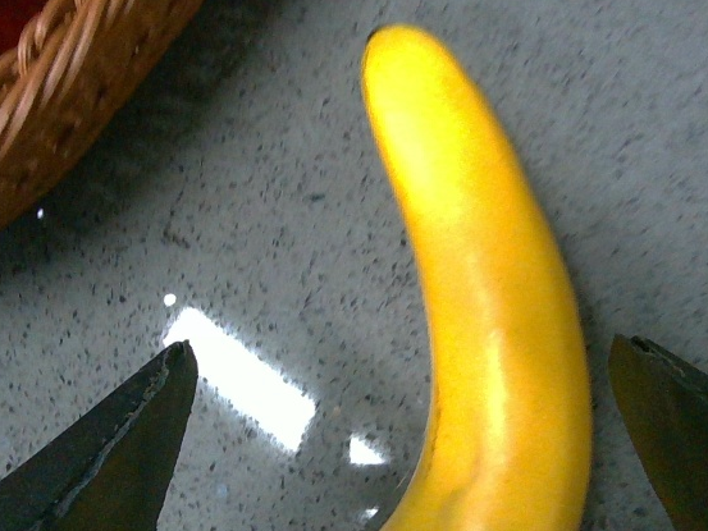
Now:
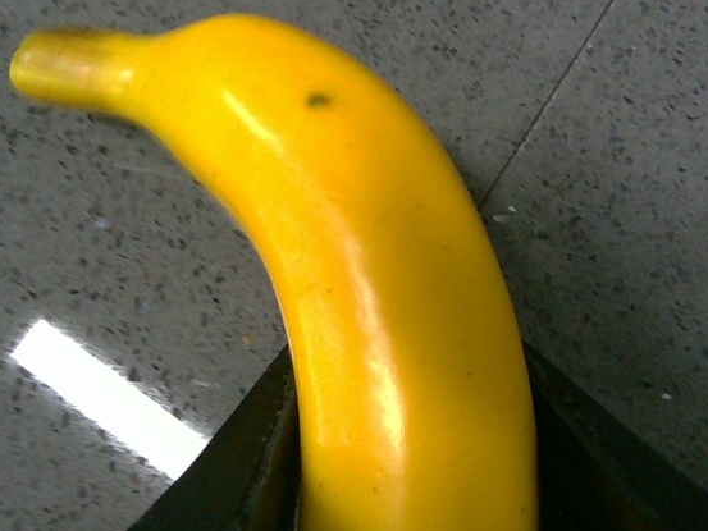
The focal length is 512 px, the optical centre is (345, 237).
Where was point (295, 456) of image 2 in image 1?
on the gripper
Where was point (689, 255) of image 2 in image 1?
out of view
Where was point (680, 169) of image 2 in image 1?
out of view
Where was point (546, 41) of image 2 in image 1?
out of view
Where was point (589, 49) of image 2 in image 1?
out of view
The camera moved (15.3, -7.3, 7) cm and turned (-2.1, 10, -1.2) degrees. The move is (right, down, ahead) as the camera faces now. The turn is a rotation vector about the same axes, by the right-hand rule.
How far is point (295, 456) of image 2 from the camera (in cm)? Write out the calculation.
In image 1: it moves with the camera, so can't triangulate
Depth ≈ 8.1 cm
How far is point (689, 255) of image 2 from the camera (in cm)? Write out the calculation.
In image 1: out of view, so can't triangulate
Depth ≈ 11.8 cm
